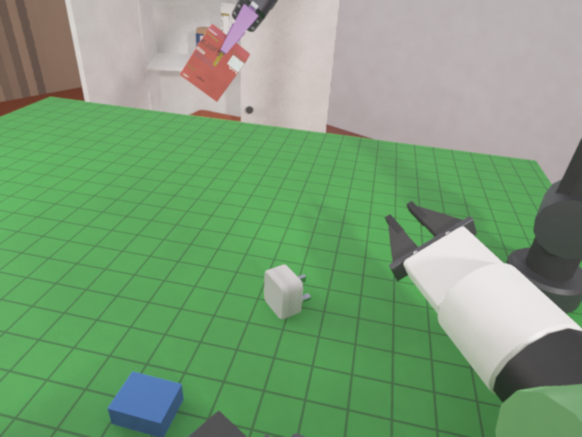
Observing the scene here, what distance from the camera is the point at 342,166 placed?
2.537 ft

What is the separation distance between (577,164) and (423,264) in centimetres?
19.1

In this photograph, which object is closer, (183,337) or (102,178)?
(183,337)

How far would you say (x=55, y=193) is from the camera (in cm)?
63.6

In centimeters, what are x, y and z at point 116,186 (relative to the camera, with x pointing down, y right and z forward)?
(-5.0, -27.0, 66.5)

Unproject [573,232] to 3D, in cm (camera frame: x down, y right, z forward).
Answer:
(1.4, 28.1, 42.8)

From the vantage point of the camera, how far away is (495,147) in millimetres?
2506

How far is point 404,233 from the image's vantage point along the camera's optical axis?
0.424 meters

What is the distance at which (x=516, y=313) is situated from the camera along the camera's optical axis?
0.293 m

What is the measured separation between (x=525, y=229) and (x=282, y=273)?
396 mm

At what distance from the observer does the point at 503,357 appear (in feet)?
0.931

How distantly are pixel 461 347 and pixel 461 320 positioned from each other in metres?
0.022

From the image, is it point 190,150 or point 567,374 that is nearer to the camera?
point 567,374

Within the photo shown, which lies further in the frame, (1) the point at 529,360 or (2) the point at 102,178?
(2) the point at 102,178

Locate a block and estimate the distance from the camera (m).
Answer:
[146,404], 0.334 m

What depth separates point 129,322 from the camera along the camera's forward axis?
1.414ft

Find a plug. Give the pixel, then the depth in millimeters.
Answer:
(284, 291), 422 millimeters

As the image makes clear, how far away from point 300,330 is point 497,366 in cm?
19.6

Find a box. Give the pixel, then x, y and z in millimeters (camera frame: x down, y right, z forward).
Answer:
(214, 64), at (-224, -112, 626)

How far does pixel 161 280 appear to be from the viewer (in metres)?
0.486
